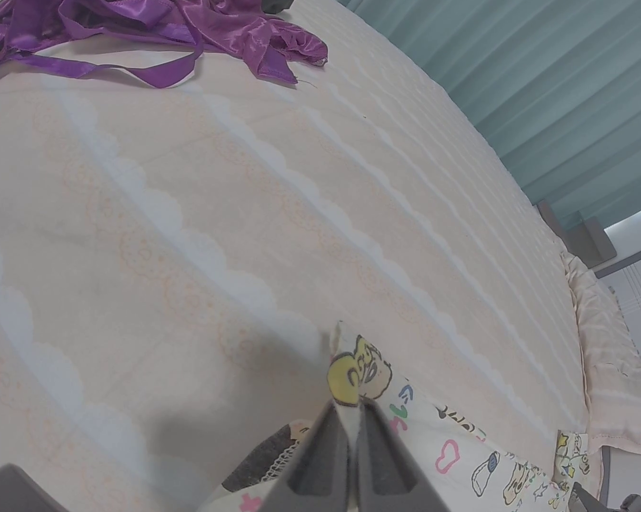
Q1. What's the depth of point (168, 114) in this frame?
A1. About 13.1 centimeters

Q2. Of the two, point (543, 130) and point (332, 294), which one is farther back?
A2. Point (543, 130)

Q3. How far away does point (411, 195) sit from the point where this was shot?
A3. About 22.4 centimeters

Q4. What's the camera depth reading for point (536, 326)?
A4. About 26.9 centimeters

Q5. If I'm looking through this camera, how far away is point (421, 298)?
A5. About 16.4 centimeters

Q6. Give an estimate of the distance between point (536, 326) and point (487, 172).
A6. About 38.3 centimeters

